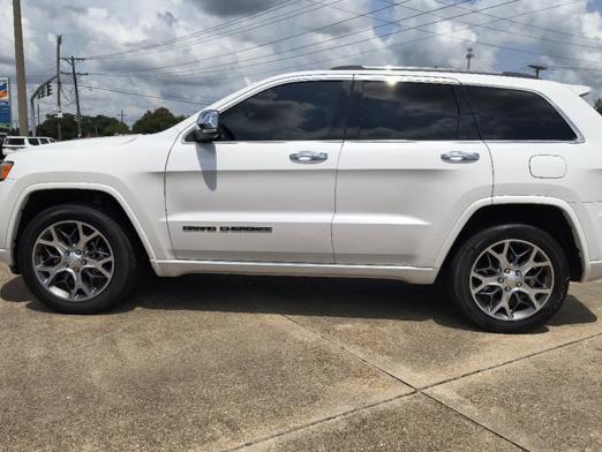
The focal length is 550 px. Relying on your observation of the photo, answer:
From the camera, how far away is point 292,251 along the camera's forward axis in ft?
13.3

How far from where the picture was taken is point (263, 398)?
299cm

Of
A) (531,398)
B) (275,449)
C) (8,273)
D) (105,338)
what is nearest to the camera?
(275,449)

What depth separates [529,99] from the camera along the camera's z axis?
13.2 ft

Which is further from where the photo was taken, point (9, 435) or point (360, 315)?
point (360, 315)

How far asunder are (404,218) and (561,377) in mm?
1434

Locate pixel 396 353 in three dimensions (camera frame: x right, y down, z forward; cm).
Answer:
(63, 85, 364)

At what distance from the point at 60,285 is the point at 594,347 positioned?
3980mm

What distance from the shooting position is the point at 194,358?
3.51 meters

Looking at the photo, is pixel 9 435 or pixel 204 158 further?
pixel 204 158

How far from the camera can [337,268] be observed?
13.4ft

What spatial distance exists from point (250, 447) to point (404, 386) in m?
1.04

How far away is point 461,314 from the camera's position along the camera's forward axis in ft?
13.5

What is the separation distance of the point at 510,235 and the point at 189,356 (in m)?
2.38

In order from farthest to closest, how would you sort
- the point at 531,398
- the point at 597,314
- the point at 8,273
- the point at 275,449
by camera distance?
the point at 8,273 → the point at 597,314 → the point at 531,398 → the point at 275,449

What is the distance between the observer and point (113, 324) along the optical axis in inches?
162

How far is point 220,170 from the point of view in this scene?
4.02 m

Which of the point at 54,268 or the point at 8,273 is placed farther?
the point at 8,273

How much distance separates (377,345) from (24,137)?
2515 cm

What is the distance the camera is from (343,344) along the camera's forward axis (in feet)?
12.4

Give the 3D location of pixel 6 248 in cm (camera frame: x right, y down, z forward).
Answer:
(-225, 17, 425)

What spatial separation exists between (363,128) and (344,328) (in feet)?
4.84

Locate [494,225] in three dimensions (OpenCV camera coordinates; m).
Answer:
(1.42, 0.00, 4.02)
